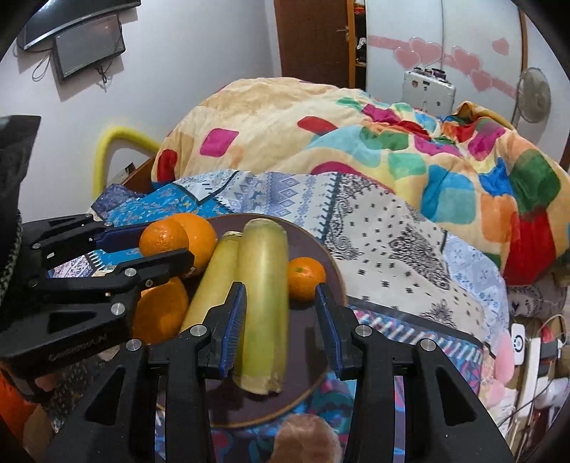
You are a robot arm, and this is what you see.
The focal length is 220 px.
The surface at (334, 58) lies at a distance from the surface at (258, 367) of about 255.2 cm.
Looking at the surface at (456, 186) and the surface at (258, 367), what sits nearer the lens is the surface at (258, 367).
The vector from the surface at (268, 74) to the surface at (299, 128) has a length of 225.0 cm.
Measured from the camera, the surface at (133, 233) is 13.5 cm away.
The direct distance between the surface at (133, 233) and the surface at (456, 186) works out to 48.1 cm.
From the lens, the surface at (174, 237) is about 13.6 cm away.
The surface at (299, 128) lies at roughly 43.4 cm from the camera.
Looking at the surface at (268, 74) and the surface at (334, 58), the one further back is the surface at (268, 74).
